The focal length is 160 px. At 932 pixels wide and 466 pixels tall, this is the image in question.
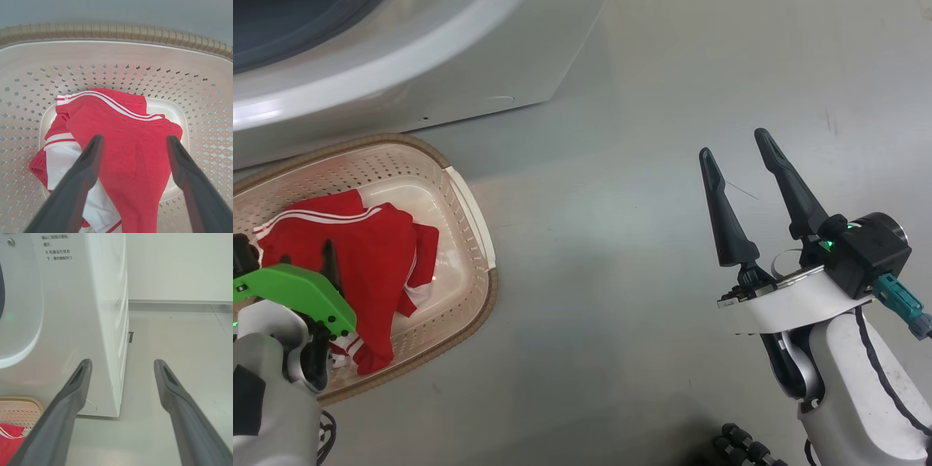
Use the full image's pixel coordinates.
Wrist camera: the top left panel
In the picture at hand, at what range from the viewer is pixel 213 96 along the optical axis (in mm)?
162

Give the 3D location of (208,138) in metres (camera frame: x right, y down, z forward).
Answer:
(0.111, 0.027, 0.176)

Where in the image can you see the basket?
(105,31)

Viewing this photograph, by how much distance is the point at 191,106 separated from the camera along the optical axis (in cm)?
19.7

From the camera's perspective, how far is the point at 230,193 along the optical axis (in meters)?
0.142

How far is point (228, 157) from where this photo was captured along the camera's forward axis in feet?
0.492

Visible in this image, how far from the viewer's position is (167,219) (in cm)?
17.3

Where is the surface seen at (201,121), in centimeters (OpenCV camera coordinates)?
(10.7, 0.7, 18.6)

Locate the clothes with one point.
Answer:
(122,120)

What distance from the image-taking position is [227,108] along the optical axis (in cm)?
15.0

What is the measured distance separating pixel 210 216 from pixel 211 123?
148 millimetres

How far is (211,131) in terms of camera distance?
17.2cm

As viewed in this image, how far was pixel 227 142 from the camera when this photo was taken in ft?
0.501
